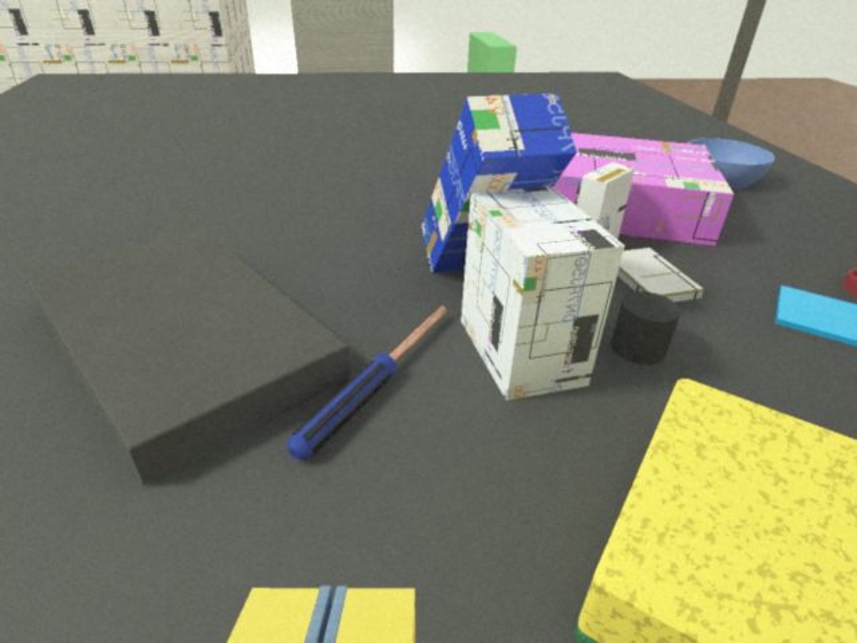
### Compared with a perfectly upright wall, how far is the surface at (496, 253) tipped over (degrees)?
About 0°

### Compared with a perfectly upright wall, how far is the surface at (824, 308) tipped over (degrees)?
About 90°

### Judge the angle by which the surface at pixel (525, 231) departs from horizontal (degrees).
About 0°

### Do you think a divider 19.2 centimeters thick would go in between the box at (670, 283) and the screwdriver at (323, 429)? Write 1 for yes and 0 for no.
0

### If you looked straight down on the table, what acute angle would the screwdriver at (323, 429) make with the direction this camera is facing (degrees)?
About 29°

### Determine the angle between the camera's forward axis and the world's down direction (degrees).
About 55°

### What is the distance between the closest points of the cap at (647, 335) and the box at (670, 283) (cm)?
About 3.4 centimeters

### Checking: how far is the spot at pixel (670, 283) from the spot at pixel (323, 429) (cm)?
About 24.5 centimeters

